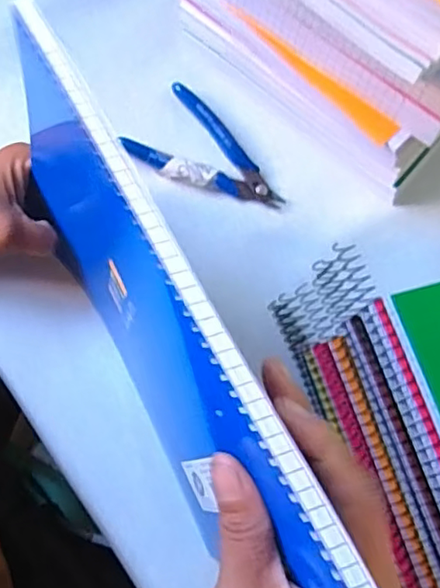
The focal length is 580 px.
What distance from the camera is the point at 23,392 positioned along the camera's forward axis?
1.224 feet

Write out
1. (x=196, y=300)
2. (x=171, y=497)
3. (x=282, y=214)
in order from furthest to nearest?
1. (x=282, y=214)
2. (x=171, y=497)
3. (x=196, y=300)

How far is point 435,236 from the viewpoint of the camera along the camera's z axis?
46.5 cm

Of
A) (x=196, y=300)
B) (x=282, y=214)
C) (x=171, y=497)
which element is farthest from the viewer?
(x=282, y=214)

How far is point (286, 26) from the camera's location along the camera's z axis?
0.401 m

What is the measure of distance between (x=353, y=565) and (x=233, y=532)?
0.048 metres

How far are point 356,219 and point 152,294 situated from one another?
17.0 centimetres

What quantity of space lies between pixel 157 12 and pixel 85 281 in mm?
233

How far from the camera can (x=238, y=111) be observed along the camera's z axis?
465 millimetres

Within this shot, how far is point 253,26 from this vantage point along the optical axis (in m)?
0.419

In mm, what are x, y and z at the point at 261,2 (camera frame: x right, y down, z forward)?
(24, -192, 397)

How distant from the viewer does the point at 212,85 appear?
46.2cm

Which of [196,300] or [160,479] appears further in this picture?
[160,479]

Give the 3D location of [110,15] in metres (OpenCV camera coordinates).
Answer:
(-0.090, -0.225, 0.463)

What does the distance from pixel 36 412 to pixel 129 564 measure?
4.36 inches

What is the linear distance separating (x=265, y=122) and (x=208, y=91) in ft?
0.167

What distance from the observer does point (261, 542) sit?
21.8 cm

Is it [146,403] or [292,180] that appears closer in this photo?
[146,403]

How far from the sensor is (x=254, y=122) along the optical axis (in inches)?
18.29

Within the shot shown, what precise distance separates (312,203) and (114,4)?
22.6cm

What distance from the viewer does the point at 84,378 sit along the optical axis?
380 millimetres

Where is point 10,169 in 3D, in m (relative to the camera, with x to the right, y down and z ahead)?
(-0.126, -0.074, 0.333)
